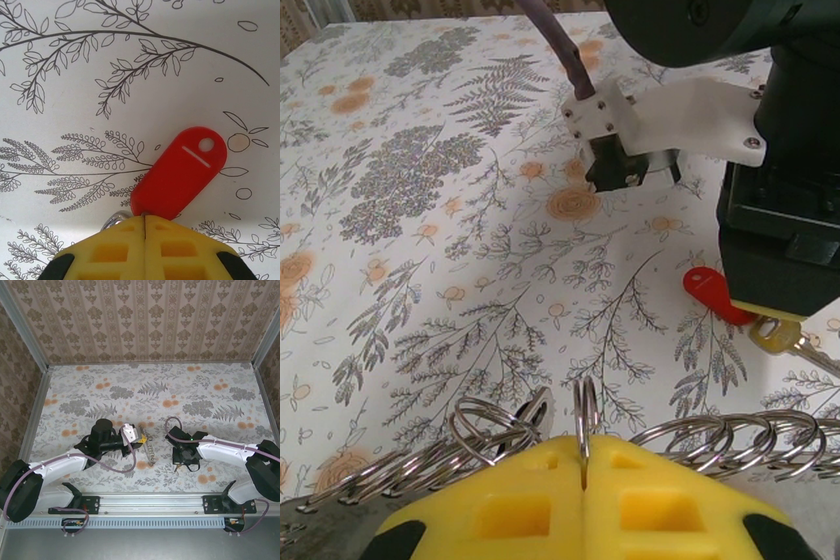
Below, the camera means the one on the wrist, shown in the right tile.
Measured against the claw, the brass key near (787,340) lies right.
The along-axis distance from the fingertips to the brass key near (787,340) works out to 6 inches.
